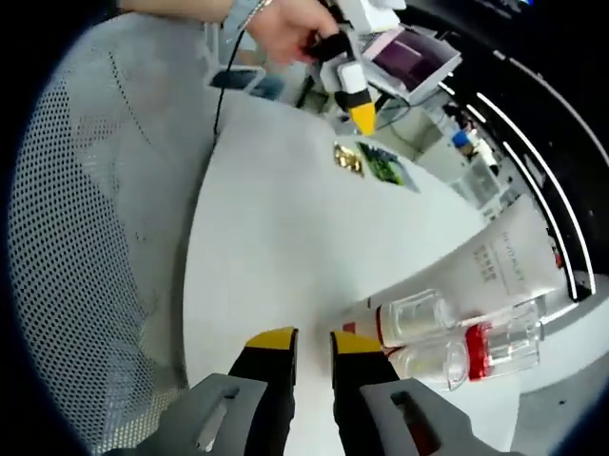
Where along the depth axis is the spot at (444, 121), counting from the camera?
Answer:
224.2 cm
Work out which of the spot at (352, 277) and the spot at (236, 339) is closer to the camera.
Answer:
The spot at (236, 339)
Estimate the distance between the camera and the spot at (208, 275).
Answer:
15.3 cm
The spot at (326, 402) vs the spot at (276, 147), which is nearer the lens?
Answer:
The spot at (326, 402)
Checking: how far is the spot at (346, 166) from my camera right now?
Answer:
32.8 cm
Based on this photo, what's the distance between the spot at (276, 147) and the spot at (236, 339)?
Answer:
25.1 cm
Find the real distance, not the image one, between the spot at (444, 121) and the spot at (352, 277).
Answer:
333.4 cm
